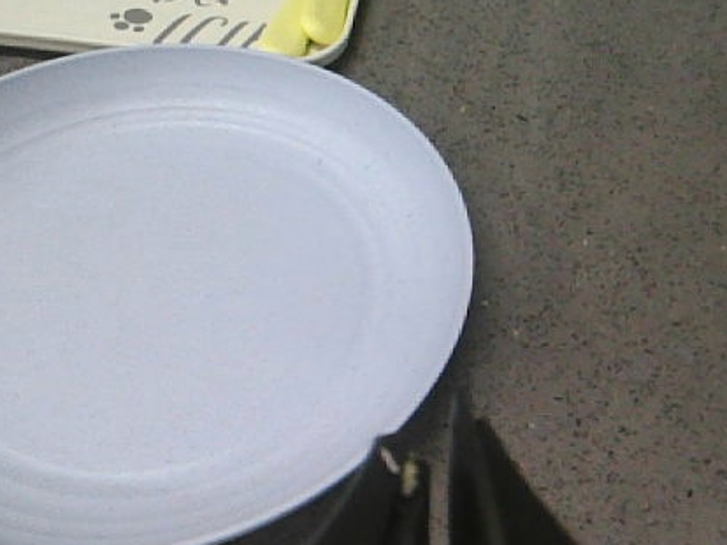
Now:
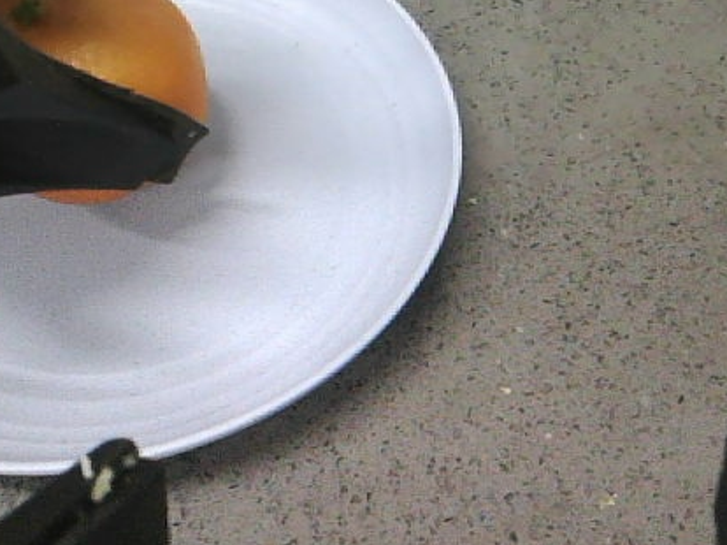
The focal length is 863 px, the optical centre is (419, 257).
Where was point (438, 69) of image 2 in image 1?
[450, 182]
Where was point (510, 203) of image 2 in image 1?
[520, 304]
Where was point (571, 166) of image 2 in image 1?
[577, 269]
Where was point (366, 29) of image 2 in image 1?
[383, 147]
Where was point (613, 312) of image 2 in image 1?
[622, 408]
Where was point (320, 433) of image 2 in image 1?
hidden
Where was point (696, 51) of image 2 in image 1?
[691, 163]
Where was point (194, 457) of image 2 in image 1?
out of view
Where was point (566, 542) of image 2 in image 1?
out of view
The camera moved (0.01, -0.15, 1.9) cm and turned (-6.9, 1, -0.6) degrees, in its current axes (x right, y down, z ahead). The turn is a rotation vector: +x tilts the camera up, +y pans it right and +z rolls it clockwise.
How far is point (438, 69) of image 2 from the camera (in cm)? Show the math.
In image 1: (450, 182)
Lens distortion: small
With the camera's turn undone = (450, 182) rotated by (6.9, -1, 0.6) degrees = (437, 76)
Shift in y = 76 − 69 = 7 px, too small to triangulate
Depth ≈ 30.1 cm
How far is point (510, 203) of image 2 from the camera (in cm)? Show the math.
In image 1: (520, 304)
Lens distortion: small
With the camera's turn undone = (520, 304) rotated by (6.9, -1, 0.6) degrees = (505, 201)
Shift in x = 505 − 510 = -5 px, too small to triangulate
Depth ≈ 31.0 cm
